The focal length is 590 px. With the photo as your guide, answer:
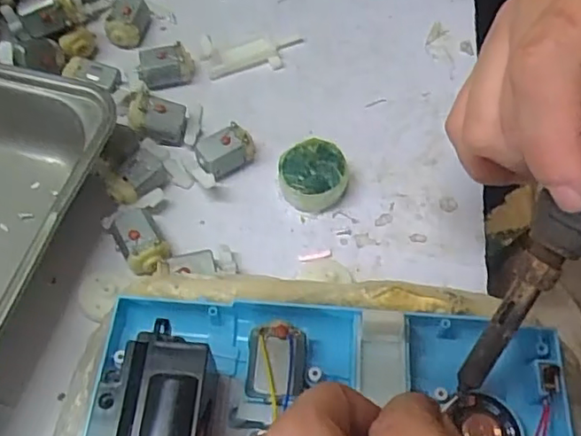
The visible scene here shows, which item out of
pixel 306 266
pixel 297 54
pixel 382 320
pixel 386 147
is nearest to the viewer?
pixel 382 320

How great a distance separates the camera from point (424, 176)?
30.3 cm

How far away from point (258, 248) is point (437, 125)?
121 millimetres

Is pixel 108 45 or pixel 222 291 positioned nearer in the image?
pixel 222 291

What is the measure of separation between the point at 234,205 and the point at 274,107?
0.214ft

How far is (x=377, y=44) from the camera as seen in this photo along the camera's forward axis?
1.147ft

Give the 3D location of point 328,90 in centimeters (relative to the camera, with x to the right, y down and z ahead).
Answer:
(2.1, -7.1, 33.2)

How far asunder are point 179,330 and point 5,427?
8.4cm

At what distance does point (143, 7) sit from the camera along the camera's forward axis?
1.134 ft

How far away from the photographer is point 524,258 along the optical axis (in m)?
0.187

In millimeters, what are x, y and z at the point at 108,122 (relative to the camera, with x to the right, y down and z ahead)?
(-81, -43, 266)

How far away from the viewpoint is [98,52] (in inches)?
13.47

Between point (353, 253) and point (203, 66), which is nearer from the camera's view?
point (353, 253)

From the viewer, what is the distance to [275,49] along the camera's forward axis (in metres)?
0.339

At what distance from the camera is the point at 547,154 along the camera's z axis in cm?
16.3

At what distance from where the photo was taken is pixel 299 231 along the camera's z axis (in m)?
0.285

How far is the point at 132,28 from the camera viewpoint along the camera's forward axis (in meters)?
0.333

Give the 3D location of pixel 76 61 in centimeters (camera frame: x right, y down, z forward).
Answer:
(-11.1, -8.1, 30.9)

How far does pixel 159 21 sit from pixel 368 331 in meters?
0.232

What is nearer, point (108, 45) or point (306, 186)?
point (306, 186)

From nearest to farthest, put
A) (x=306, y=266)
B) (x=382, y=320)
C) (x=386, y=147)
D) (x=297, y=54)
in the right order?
(x=382, y=320) < (x=306, y=266) < (x=386, y=147) < (x=297, y=54)

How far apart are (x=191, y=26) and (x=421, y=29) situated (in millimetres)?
136
